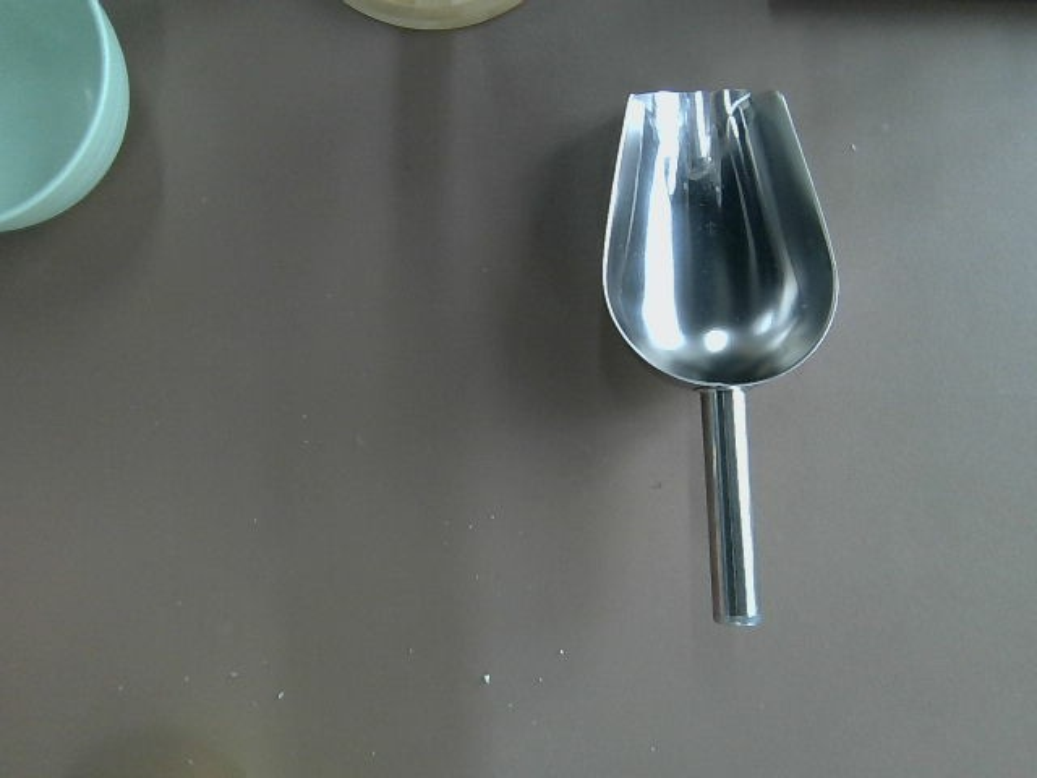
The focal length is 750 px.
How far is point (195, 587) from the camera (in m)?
0.35
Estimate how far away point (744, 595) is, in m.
0.29
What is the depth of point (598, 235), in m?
0.35
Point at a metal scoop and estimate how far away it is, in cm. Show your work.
Location: (723, 243)
Endpoints: (720, 91), (720, 621)
Span in the image = 621 - 91 = 530 px
True span ≈ 23.1 cm
Depth = focal length · true span / span in the image = 750 · 23.1 / 530 = 32.7 cm
